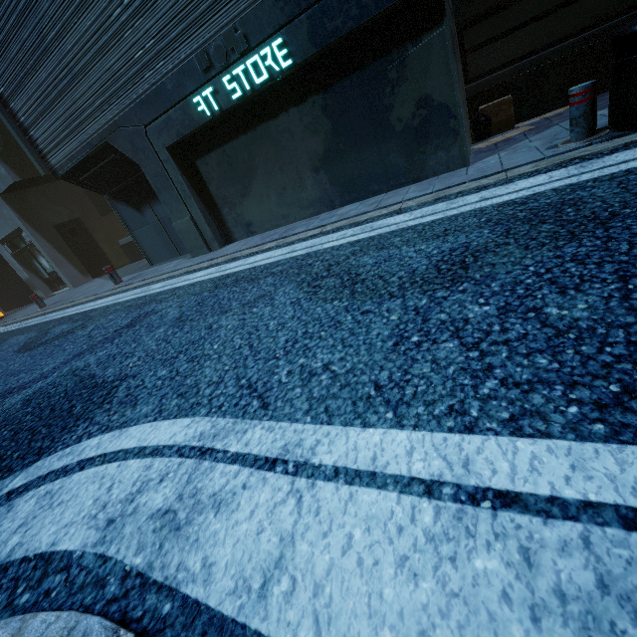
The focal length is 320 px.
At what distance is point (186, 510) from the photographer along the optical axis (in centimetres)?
136

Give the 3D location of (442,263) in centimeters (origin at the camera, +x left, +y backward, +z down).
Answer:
(-95, -244, -42)

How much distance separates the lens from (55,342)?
5.48 meters

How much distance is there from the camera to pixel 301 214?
20.5 feet

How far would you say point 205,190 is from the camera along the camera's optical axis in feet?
22.2

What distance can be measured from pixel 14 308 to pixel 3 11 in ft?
53.0

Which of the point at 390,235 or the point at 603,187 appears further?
the point at 390,235

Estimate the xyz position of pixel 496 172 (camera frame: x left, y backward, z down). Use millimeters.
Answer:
(-2181, -3910, -1790)

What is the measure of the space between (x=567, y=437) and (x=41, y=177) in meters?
16.6

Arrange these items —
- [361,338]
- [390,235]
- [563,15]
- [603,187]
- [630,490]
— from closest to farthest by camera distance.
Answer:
[630,490] → [361,338] → [603,187] → [390,235] → [563,15]

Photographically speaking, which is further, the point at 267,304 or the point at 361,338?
the point at 267,304

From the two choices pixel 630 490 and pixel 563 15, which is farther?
pixel 563 15

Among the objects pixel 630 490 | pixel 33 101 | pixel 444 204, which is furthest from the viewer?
pixel 33 101

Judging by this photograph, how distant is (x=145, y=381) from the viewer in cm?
265

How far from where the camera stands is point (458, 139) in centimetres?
465

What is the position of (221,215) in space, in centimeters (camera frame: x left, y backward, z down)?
(213, -698, -226)

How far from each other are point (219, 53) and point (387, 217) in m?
3.74

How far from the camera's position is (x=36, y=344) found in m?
6.00

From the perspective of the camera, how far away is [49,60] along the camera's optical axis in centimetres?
614

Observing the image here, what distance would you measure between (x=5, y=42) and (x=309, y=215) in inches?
272

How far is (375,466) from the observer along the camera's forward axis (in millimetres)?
1196

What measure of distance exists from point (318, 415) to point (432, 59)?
502 cm

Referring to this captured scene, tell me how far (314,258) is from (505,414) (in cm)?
302
